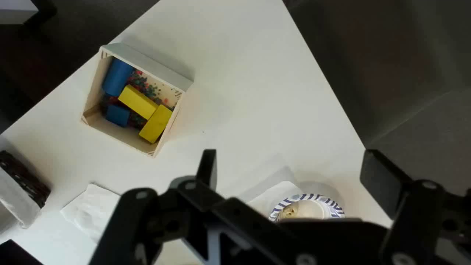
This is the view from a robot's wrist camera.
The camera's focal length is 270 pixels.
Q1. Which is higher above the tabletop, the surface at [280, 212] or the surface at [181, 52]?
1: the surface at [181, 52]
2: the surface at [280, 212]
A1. 2

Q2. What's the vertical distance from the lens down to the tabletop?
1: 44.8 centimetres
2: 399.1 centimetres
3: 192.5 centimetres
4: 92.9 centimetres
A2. 1

